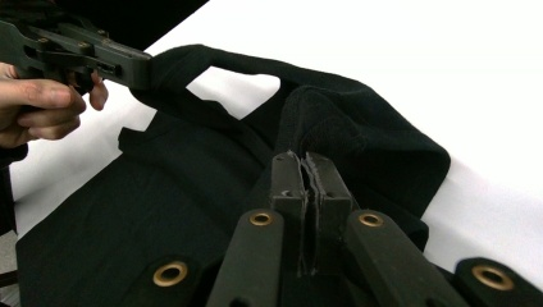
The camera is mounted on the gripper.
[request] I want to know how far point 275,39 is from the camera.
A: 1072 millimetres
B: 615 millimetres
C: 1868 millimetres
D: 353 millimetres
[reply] D
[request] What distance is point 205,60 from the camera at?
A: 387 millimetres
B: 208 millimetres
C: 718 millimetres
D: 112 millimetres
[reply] B
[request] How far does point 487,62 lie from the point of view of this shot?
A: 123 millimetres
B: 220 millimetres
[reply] B
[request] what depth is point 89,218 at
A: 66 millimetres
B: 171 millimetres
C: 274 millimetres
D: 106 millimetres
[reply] C
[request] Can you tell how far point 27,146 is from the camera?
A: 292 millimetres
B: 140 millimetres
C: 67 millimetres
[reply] A
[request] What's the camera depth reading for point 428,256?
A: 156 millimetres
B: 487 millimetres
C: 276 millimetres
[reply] A
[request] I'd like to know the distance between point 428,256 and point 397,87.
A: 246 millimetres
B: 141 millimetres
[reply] B
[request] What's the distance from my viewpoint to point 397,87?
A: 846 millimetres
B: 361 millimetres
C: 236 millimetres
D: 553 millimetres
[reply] C
